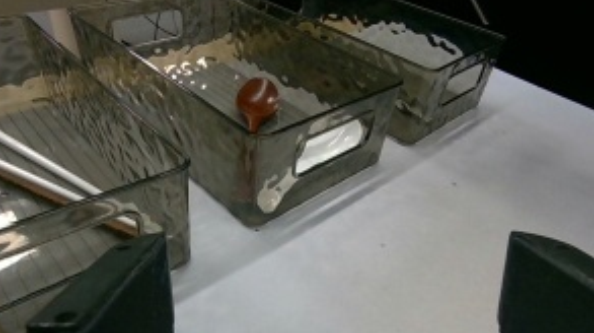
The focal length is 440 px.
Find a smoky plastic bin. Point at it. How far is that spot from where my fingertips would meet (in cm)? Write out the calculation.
Where the fingertips would meet: at (339, 255), depth ≈ 11.4 cm
Smoky plastic bin: at (175, 47), depth ≈ 47.2 cm
Ahead = object depth - fingertip depth = 47.2 - 11.4 = 35.8 cm
Right of the fingertips ≈ -14.6 cm
Down from the fingertips ≈ -20.0 cm
Distance = sqrt(ahead^2 + right^2 + down^2) = sqrt(35.8^2 + (-14.6)^2 + (-20.0)^2) = 43.5 cm
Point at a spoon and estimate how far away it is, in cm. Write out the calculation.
Pixel: (258, 92)
Opposite edges: (244, 113), (273, 84)
Span in pixels = sqrt((273 - 244)^2 + (113 - 84)^2) = 41 px
Actual span ≈ 3.8 cm
Depth = focal length * actual span / span in pixels = 440 * 3.8 / 41 = 40.8 cm
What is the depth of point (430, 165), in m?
0.402
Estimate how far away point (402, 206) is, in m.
0.354
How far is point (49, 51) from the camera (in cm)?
34.5
